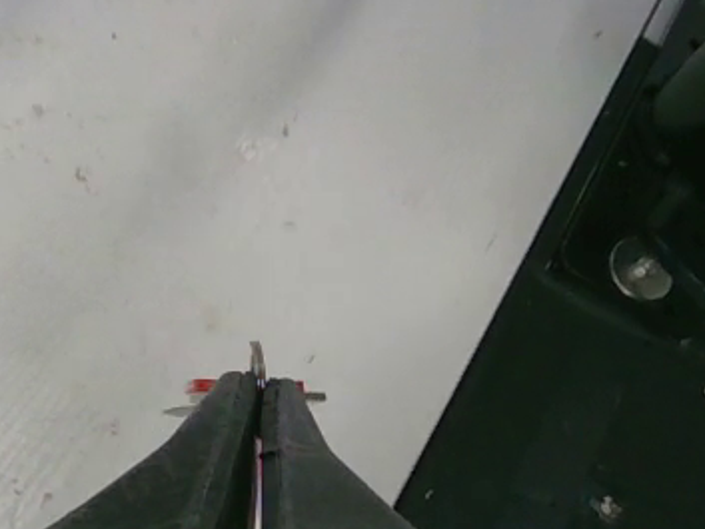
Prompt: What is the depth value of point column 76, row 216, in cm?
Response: 34.3cm.

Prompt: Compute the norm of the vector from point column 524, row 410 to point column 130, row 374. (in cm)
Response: roughly 16.0cm

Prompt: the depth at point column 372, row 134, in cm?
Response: Roughly 39.1cm.

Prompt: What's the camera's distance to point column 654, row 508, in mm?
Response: Maybe 357mm.

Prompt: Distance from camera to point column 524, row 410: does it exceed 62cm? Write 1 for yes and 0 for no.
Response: 0

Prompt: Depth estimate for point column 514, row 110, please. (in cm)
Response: The camera is 41.5cm from point column 514, row 110.

